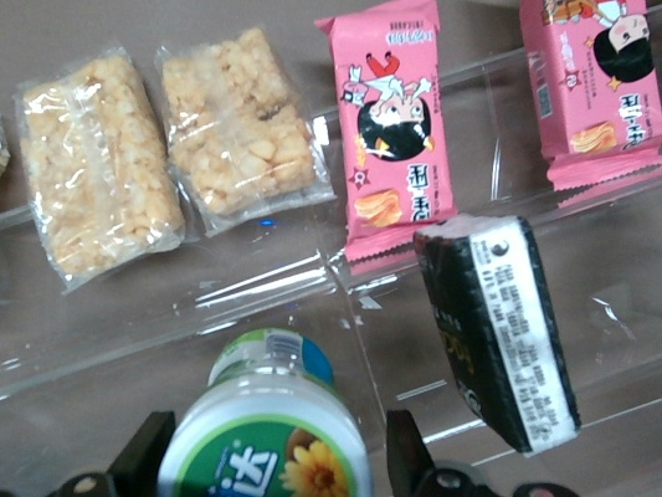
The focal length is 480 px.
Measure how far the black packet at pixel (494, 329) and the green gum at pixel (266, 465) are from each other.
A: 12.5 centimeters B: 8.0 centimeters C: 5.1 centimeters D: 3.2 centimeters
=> B
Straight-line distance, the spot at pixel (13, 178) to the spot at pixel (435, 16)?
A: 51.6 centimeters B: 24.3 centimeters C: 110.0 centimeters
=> B
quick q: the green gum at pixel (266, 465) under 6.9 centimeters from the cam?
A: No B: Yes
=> A
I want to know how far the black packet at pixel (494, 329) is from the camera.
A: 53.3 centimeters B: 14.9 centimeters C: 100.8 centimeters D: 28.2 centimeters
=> B
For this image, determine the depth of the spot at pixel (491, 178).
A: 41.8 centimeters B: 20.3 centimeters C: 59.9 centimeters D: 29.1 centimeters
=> D
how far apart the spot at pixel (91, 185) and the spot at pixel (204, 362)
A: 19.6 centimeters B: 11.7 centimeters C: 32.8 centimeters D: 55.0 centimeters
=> B
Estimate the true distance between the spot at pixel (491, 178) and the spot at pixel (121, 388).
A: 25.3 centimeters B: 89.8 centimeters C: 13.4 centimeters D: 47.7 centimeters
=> A
